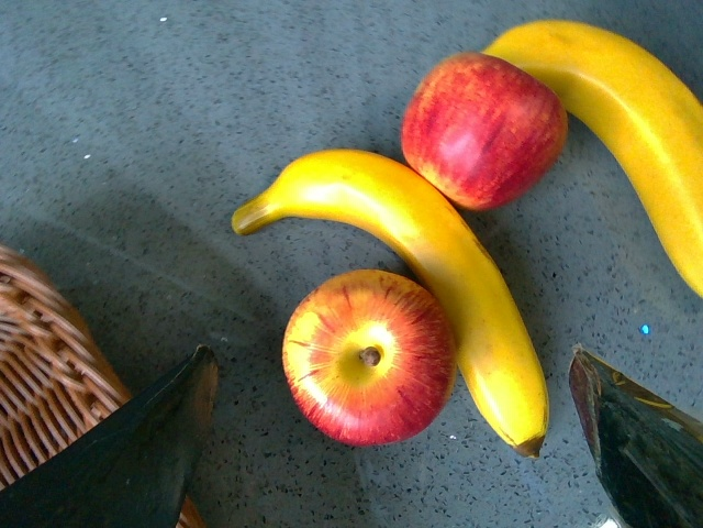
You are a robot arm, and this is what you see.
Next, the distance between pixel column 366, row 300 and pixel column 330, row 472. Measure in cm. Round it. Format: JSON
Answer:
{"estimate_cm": 11}
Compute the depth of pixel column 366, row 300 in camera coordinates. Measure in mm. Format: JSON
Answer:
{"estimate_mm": 174}
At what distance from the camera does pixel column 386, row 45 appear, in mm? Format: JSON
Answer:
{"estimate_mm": 283}
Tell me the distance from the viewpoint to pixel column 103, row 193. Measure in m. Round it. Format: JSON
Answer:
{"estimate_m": 0.27}
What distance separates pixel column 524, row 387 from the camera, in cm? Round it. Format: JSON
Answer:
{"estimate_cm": 20}
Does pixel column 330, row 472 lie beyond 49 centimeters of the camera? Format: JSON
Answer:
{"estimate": false}
